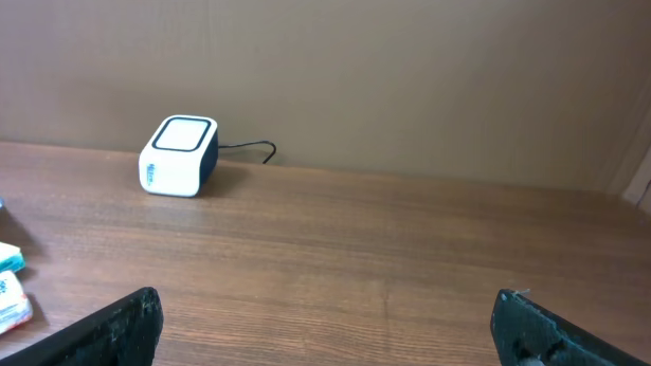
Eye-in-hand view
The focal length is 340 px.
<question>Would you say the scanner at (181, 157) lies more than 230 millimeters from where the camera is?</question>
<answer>Yes</answer>
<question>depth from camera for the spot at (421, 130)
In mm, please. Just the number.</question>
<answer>615</answer>
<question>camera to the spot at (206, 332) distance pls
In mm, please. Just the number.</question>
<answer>300</answer>
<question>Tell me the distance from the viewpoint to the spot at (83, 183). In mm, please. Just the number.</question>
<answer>516</answer>
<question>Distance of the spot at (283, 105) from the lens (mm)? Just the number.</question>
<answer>605</answer>
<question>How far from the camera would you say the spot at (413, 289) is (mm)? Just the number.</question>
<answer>371</answer>
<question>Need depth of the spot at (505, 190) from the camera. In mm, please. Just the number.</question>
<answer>618</answer>
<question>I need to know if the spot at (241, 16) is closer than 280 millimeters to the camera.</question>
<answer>No</answer>
